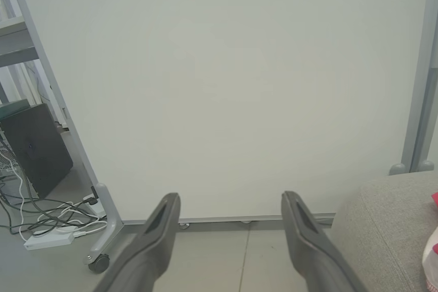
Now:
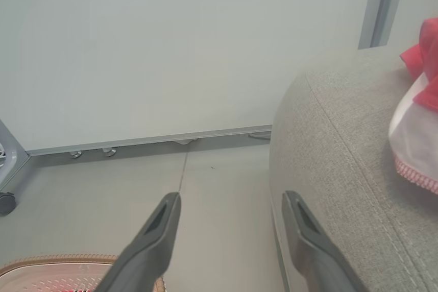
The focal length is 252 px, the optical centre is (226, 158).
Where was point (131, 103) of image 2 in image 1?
[210, 189]
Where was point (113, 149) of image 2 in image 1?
[188, 223]
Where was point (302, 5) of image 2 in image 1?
[353, 123]
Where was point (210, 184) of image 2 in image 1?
[272, 265]
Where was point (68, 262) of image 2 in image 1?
out of view
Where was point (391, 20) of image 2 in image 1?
[433, 133]
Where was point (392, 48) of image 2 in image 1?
[430, 177]
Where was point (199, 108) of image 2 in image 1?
[264, 196]
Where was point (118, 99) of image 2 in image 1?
[200, 185]
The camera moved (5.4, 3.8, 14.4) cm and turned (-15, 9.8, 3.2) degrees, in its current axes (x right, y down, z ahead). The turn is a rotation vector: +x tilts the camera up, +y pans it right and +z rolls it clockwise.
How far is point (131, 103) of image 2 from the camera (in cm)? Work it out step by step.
In image 1: (210, 189)
Lens distortion: small
Corrected for the turn = (210, 189) rotated by (15, -9.8, -3.2) degrees = (165, 125)
Shift in x = 165 - 131 = 34 px
Pixels from centre = 165 - 226 = -61 px
Depth = (focal length * move right - pixels from centre * move ahead) / shift = (252 * 5.4 - (-61) * 14.4) / 34 = (1360.8 - (-878.4)) / 34 = 2239.2 / 34 = 65.9 cm
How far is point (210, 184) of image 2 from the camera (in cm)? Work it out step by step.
In image 1: (272, 265)
Lens distortion: small
Corrected for the turn = (272, 265) rotated by (15, -9.8, -3.2) degrees = (230, 191)
Shift in x = 230 - 210 = 20 px
Pixels from centre = 230 - 226 = 4 px
Depth = (focal length * move right - pixels from centre * move ahead) / shift = (252 * 5.4 - 4 * 14.4) / 20 = (1360.8 - 57.6) / 20 = 1303.2 / 20 = 65.2 cm
